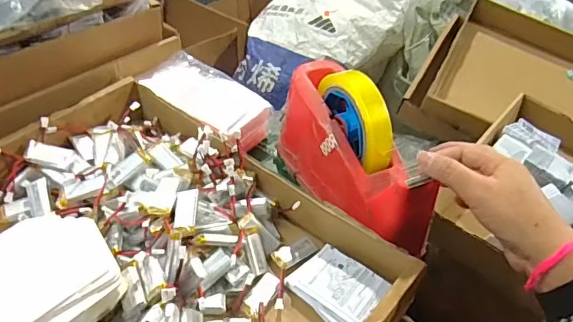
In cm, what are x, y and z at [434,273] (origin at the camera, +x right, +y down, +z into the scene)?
(26.0, 19.7, 82.8)

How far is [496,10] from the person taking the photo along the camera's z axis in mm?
1087

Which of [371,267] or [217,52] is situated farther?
[217,52]

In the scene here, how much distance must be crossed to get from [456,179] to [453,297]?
528mm

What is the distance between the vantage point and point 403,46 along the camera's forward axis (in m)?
1.306

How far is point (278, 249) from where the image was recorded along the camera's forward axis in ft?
1.423

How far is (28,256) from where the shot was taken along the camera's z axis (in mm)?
357

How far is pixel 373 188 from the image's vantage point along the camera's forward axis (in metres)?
0.413

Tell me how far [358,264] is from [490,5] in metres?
0.903

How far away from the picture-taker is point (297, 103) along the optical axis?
47.1 centimetres

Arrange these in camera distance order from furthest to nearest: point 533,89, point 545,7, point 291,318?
point 545,7 → point 533,89 → point 291,318

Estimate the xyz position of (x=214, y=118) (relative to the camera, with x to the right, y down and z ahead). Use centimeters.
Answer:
(-7.8, -4.6, 51.8)

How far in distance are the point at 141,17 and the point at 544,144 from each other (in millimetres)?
622

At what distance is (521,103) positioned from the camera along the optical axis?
0.843 metres

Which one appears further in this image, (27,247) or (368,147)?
(368,147)

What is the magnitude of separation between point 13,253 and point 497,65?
3.328 ft

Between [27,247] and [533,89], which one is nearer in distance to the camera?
[27,247]

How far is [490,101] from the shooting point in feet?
3.196

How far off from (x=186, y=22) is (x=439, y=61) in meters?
0.771

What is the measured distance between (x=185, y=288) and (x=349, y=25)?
95.6cm

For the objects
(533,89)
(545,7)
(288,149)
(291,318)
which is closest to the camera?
(291,318)

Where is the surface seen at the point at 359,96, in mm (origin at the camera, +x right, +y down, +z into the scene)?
(65, -57, 419)

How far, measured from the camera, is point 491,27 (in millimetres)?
1109
